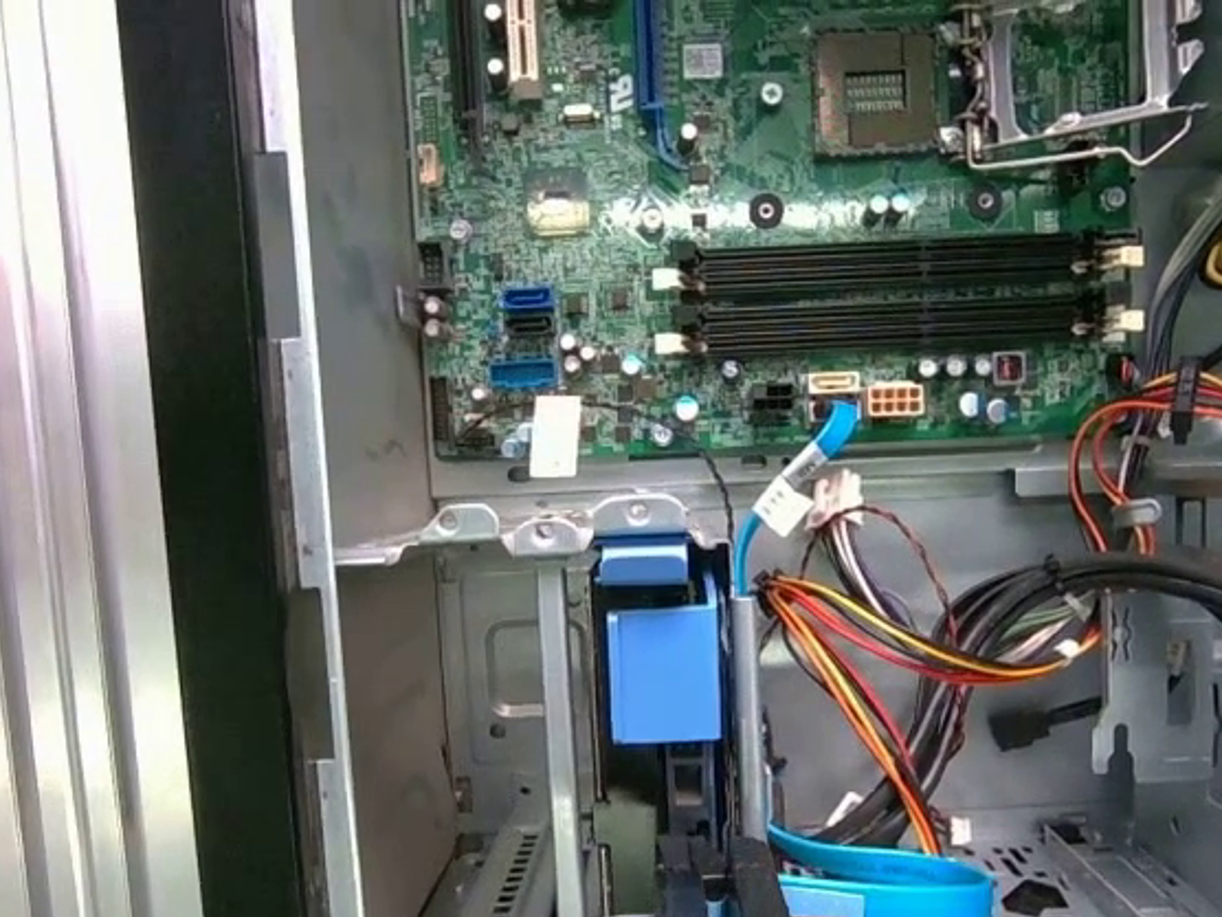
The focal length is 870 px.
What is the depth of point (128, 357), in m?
0.321
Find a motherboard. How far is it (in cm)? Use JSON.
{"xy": [711, 218], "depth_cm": 29.8}
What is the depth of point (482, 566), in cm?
32.3
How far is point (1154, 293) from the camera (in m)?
0.305
